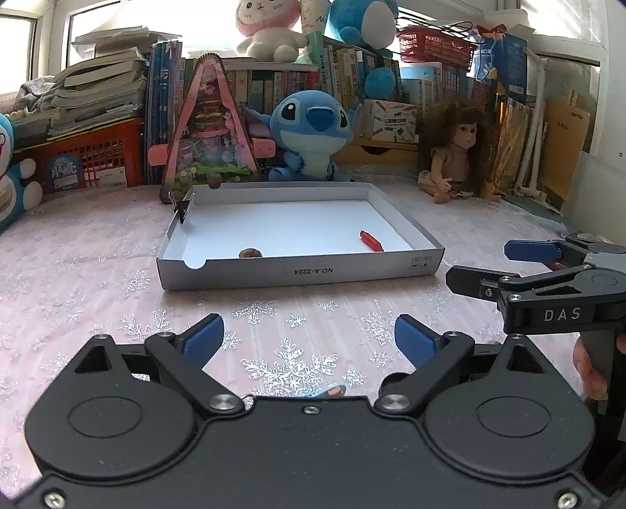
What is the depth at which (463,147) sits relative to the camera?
1.838ft

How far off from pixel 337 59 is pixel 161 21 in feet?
1.54

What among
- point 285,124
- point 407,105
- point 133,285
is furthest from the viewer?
point 407,105

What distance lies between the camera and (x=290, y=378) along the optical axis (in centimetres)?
19.4

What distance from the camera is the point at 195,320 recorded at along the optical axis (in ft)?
0.76

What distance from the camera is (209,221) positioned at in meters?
0.39

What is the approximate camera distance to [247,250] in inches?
11.94

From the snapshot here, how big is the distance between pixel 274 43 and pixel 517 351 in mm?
681

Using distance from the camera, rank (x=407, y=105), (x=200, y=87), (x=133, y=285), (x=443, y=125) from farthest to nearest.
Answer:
1. (x=407, y=105)
2. (x=443, y=125)
3. (x=200, y=87)
4. (x=133, y=285)

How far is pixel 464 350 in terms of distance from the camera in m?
0.08

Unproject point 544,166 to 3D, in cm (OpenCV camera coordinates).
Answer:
(72.9, -24.9, 67.4)

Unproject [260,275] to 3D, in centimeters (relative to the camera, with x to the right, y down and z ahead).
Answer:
(-4.7, 2.6, 27.0)

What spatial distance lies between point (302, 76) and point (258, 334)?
539mm

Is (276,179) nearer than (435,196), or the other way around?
(276,179)

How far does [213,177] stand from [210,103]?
0.13 m

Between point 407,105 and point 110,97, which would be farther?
point 407,105

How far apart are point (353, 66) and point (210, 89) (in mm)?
367

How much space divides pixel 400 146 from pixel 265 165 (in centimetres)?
33.0

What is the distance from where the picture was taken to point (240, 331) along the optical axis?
22.9 centimetres

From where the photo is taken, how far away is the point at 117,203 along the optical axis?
43.1 cm

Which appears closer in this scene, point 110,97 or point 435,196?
point 110,97

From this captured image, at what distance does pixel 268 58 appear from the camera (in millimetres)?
528

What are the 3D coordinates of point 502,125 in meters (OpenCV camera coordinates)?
(0.543, -0.344, 0.647)
